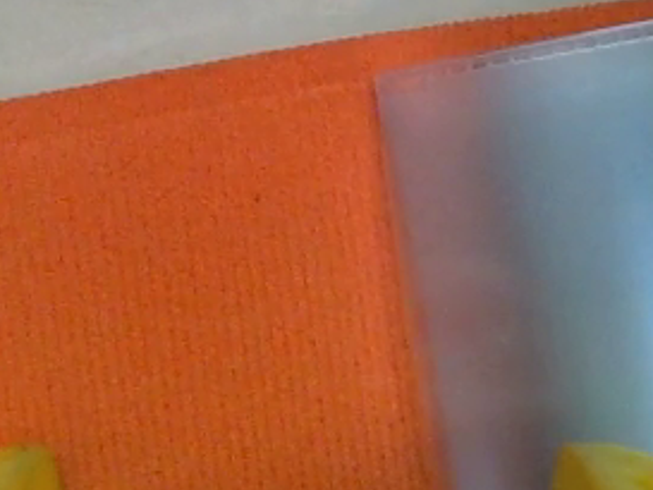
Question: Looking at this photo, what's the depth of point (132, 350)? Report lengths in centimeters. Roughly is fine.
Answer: approx. 10 cm

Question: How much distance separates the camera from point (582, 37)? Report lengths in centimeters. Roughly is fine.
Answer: approx. 11 cm

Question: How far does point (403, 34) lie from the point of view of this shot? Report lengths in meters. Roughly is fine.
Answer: approx. 0.11 m

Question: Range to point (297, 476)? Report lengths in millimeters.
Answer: approx. 103 mm

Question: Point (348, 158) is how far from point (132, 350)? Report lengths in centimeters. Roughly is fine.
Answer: approx. 3 cm

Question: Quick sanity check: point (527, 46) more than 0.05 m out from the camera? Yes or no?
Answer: yes

